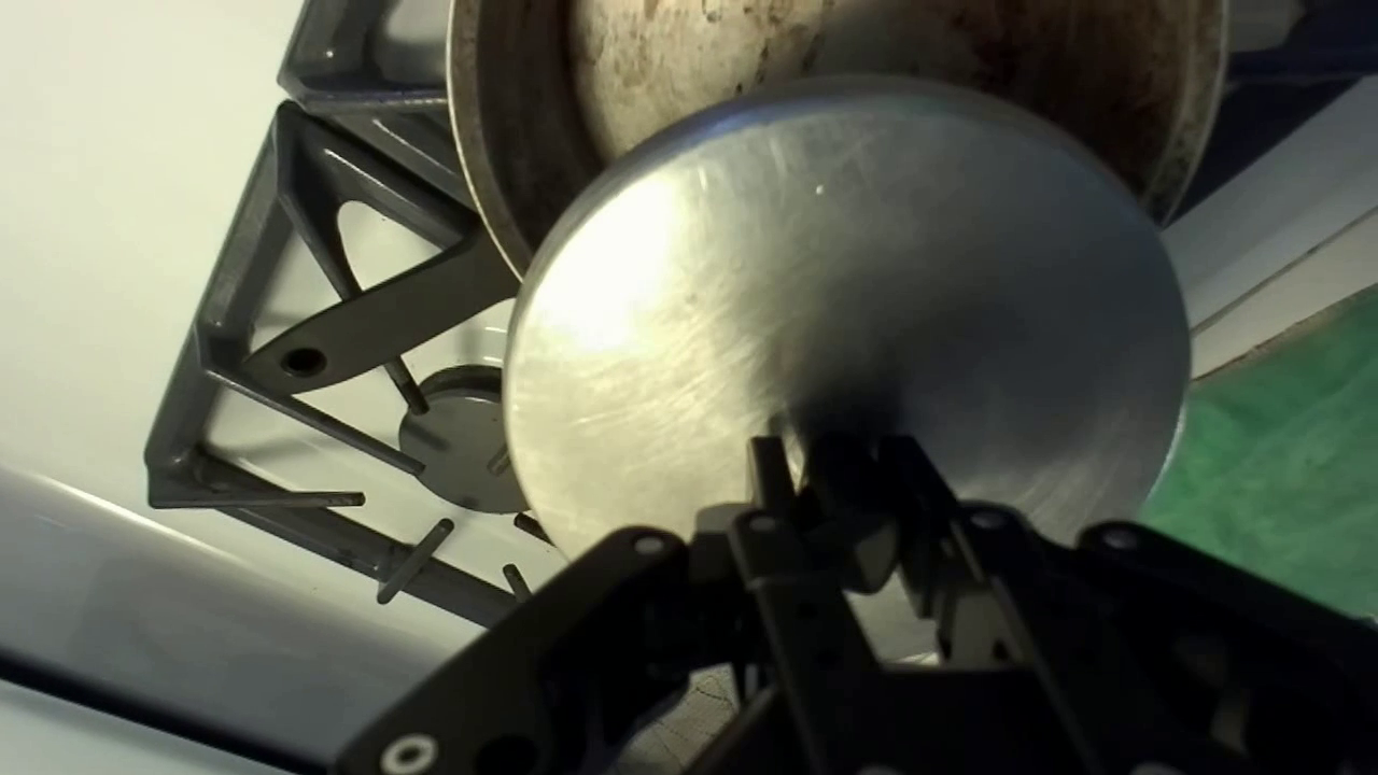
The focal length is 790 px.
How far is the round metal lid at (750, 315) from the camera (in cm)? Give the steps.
True size ~ 13.1 cm
Edge pixels: (513, 322), (1181, 303)
Size in pixels = sqrt((1181 - 513)**2 + (322 - 303)**2) = 668 px
Distance from the camera = focal length * true size / size in pixels = 790 * 13.1 / 668 = 15.5 cm
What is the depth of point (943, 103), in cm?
13.5
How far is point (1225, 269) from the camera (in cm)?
27.9
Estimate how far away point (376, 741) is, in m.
0.08
